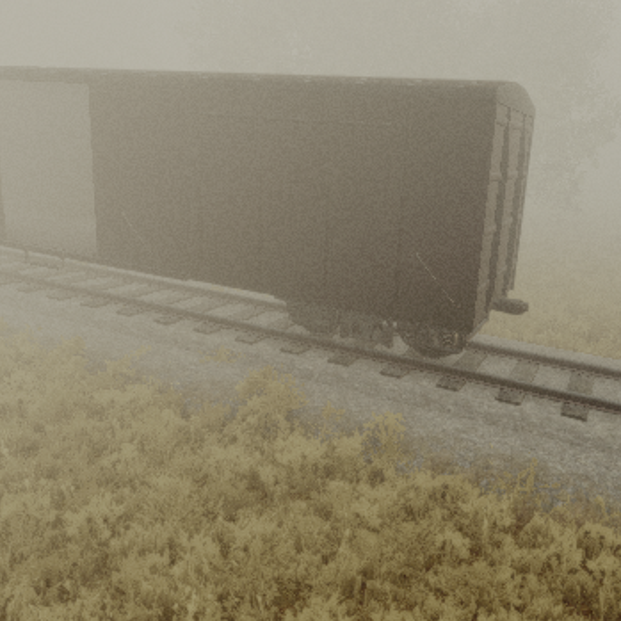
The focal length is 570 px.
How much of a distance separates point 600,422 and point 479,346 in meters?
3.12

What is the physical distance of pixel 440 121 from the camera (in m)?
8.20

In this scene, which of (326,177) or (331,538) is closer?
(331,538)

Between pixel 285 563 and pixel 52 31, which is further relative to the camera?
pixel 52 31

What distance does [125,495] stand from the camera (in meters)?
7.35

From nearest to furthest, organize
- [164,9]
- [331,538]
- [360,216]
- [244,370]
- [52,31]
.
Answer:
[331,538] → [360,216] → [244,370] → [52,31] → [164,9]

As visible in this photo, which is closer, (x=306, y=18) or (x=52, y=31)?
(x=306, y=18)

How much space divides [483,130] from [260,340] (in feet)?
19.5

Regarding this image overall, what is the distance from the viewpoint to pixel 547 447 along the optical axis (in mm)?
7892

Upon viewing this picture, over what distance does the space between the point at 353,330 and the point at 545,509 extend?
4.60m

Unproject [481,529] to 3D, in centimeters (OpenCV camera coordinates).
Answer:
(208, 262, 672)

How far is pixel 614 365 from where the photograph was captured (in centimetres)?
1094

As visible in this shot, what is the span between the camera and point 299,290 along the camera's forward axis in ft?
33.4

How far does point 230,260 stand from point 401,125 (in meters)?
4.11

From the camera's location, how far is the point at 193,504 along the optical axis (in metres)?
6.69

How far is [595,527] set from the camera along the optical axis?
627cm

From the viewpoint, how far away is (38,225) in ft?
52.2

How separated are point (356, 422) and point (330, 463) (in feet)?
3.32

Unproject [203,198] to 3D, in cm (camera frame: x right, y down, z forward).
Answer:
(-187, -208, 1079)

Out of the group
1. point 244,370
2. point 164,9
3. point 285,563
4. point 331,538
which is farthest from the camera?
point 164,9

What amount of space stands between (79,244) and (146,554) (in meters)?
9.17

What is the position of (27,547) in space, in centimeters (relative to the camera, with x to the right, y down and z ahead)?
(-289, 247, 669)

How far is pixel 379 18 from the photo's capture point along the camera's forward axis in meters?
27.4
